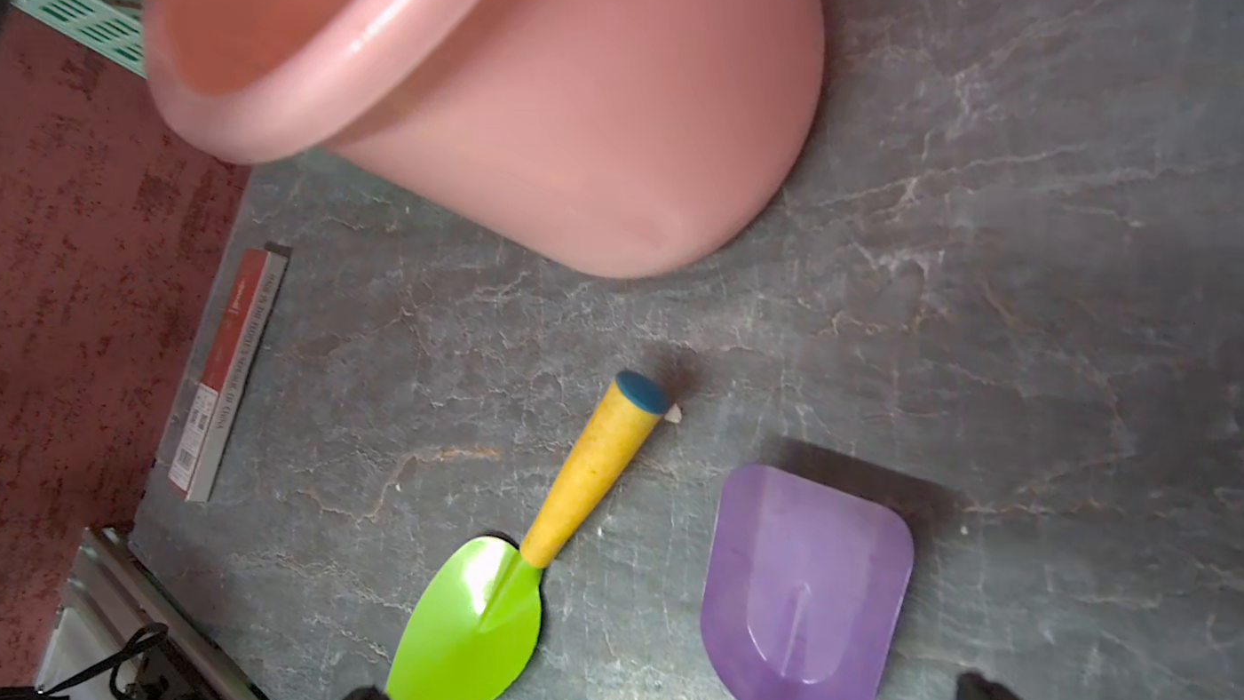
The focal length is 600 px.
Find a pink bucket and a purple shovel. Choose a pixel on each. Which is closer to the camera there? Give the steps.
Pink bucket: pixel (567, 68), depth ≈ 15.6 cm
Purple shovel: pixel (811, 564), depth ≈ 22.3 cm
Comparison: 15.6 < 22.3
Closer to the camera: pink bucket
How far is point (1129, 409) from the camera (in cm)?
19.4
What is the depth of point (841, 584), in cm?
21.7
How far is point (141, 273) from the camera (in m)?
0.582
